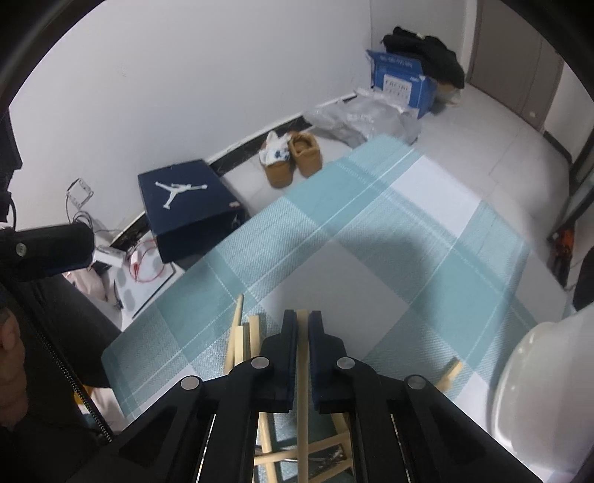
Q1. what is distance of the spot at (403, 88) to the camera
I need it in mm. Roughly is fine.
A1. 802

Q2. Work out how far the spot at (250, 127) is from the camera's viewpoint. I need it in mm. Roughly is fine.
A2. 744

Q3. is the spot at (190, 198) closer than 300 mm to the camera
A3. nope

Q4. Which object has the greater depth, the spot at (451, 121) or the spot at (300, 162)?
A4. spot at (451, 121)

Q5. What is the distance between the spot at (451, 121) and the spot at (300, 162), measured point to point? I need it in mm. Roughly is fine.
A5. 947

